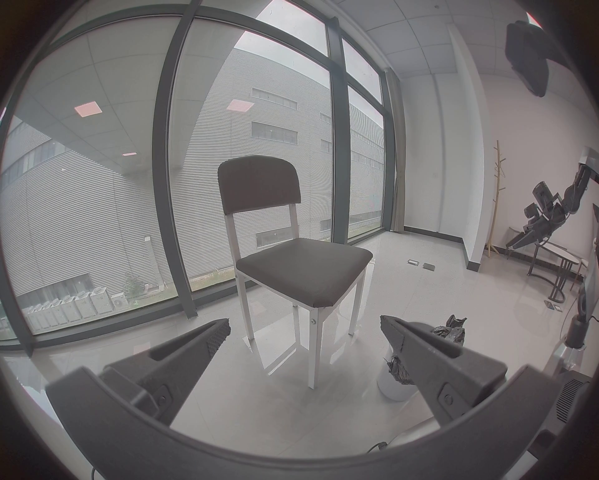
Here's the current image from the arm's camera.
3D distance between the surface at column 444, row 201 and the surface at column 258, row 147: 9.5 feet
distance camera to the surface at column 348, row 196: 5.2 feet
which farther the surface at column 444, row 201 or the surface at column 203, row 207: the surface at column 444, row 201
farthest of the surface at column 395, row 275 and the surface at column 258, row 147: the surface at column 395, row 275
